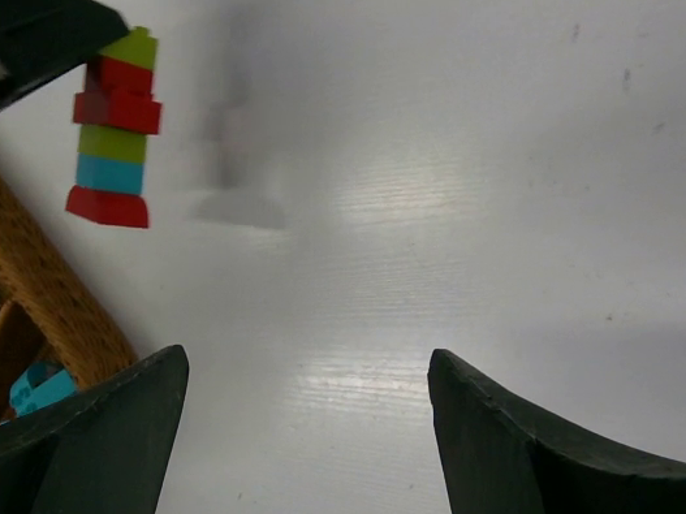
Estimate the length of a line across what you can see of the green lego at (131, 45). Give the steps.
Actual size ≈ 2.0 cm
Endpoints: (127, 61), (137, 28)
Size in the image = sqrt((137 - 127)^2 + (61 - 28)^2) = 34 px
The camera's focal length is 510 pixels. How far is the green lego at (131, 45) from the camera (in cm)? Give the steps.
Distance = focal length * actual size / size in the image = 510 * 2.0 / 34 = 30.0 cm
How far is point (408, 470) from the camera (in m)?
0.336
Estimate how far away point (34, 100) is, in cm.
46.1
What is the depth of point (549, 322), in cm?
28.6
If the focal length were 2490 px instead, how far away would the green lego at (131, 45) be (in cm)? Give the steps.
Distance = focal length * actual size / size in the image = 2490 * 2.0 / 34 = 146.5 cm
